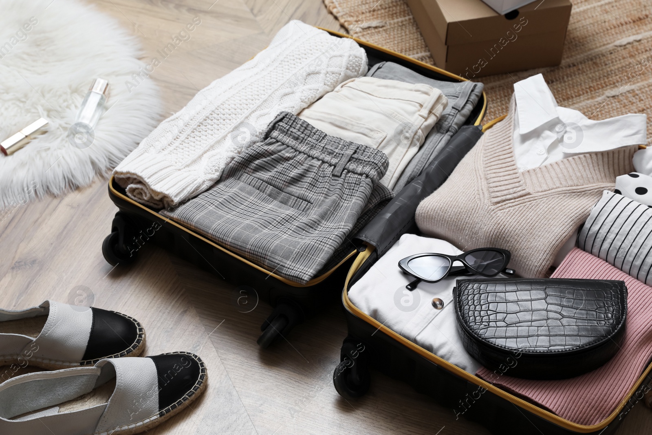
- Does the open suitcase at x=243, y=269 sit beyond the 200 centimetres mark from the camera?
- No.
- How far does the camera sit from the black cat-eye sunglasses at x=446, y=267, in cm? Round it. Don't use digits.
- One hundred six centimetres.
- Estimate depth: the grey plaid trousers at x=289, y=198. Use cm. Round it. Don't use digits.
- One hundred seventeen centimetres.
